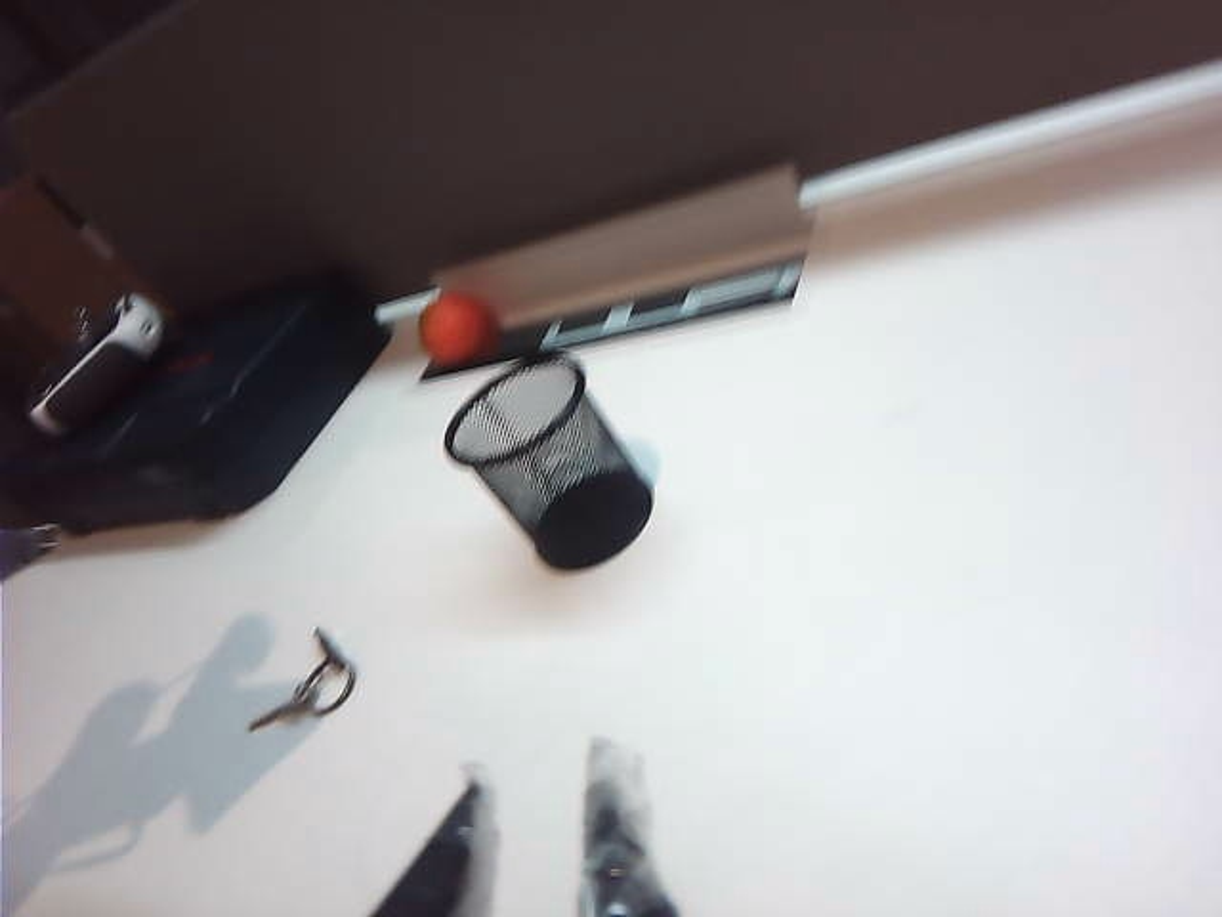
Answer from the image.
In this image, is the black basket at (596,488) narrower than 31 mm? (Y/N)
N.
Longest side of the black basket at (596,488) — how long? In mm, please. Answer in a sentence.
Along its longest axis, the black basket at (596,488) measures 127 mm.
What's the grasp width for the orange ball at (461,333)? In mm, please. Tell me briefly.
Width-wise, the orange ball at (461,333) comes in at 72 mm.
What's farther from the viewpoint: the orange ball at (461,333) or the black basket at (596,488)? Answer in a sentence.
In this photo, of the orange ball at (461,333) and the black basket at (596,488), the more distant one is the orange ball.
